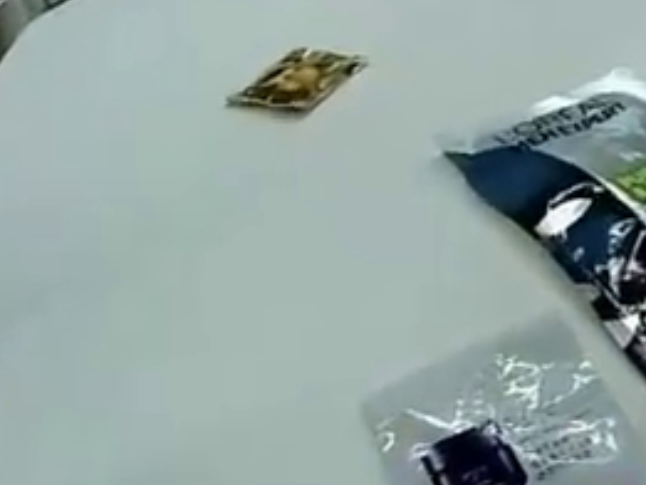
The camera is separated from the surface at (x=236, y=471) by 0.15 m.
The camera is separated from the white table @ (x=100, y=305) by 0.22 m.
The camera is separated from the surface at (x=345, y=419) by 0.15 m.
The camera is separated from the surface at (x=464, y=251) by 0.18 m.
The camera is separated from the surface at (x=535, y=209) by 0.18 m.
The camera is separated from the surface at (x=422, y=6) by 0.35 m.
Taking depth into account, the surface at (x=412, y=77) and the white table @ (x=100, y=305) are 0.19 m apart.
